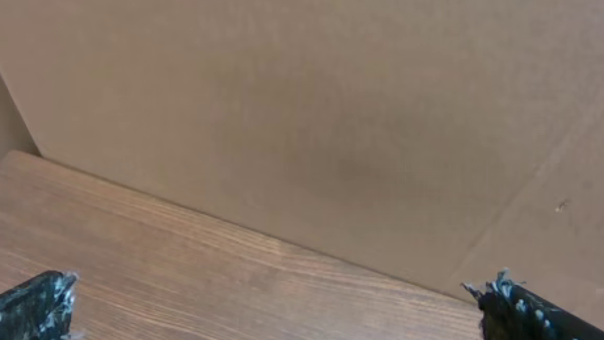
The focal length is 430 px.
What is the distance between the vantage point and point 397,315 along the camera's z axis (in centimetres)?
59.0

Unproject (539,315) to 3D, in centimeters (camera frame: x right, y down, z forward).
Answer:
(4.2, 2.6, 7.9)

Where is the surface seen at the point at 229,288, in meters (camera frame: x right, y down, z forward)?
(-0.101, 0.162, 0.593)

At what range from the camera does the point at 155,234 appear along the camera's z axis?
63.6cm

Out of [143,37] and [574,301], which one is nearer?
[143,37]

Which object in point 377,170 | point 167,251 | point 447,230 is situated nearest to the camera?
point 377,170

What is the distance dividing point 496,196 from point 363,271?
24.1 centimetres

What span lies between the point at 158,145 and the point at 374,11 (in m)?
0.36

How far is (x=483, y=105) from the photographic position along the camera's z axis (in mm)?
377

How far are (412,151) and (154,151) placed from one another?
0.36 metres

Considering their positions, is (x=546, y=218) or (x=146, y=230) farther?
(x=146, y=230)

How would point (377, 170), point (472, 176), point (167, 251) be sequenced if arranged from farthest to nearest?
1. point (167, 251)
2. point (377, 170)
3. point (472, 176)

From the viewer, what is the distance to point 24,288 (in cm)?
8.2

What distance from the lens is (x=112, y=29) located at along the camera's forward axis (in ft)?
1.48

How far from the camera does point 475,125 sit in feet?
1.29

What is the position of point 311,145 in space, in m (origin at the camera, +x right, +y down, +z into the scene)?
(0.010, -0.029, 0.482)

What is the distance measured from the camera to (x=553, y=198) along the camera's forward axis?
0.43 meters

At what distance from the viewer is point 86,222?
25.07 inches

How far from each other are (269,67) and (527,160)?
0.26 metres

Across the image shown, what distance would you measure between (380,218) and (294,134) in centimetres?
15.7

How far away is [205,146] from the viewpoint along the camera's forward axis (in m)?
0.55

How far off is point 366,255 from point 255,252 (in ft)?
0.53
